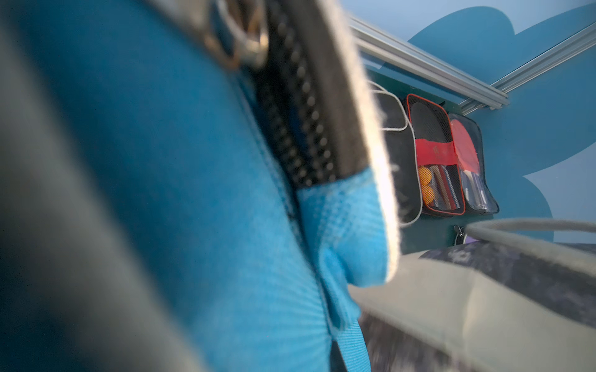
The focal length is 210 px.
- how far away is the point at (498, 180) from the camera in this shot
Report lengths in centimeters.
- 64.8 centimeters
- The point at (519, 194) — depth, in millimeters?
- 607 millimeters
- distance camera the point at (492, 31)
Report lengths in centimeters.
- 45.6 centimeters
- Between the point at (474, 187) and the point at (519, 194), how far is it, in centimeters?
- 19.8 centimeters
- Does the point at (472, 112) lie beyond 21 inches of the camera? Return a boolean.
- true
